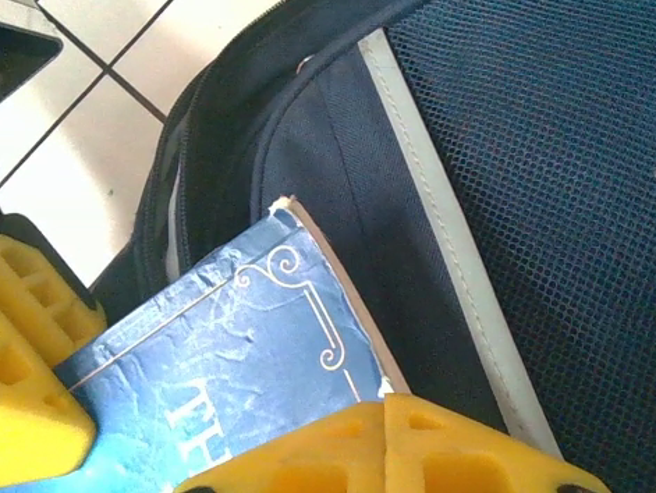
Tell me if the spot at x=360, y=418 is nearer to the camera than 12 cm. True or false?
True.
Tell me how far into the scene the spot at x=290, y=137 sits, measured from the camera. (Unit: centimeters) Just the number.
18
How much greater is the camera distance to the spot at x=46, y=110 than to the spot at x=215, y=208 in centimeters? Just the number.
13
Find the distance between the spot at x=24, y=467 and the camera. (Unit: centimeters) Just the number.
14
ok so the spot at x=240, y=41 and the spot at x=85, y=464, which one is further away from the camera in this shot
spot at x=240, y=41
